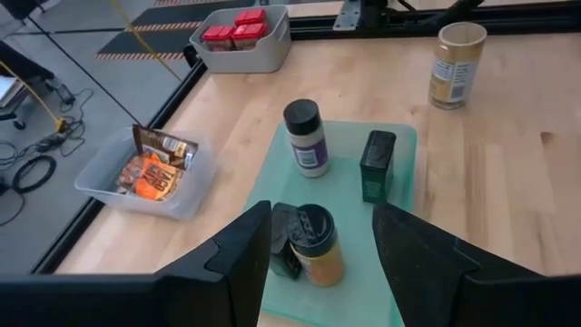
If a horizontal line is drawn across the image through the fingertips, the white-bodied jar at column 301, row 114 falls above it.
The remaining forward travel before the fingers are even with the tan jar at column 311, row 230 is 0.132 meters.
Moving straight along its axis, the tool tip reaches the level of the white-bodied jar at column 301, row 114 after 0.259 meters.
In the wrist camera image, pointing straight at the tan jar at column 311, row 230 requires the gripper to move down.
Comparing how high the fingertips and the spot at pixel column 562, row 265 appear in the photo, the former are higher.
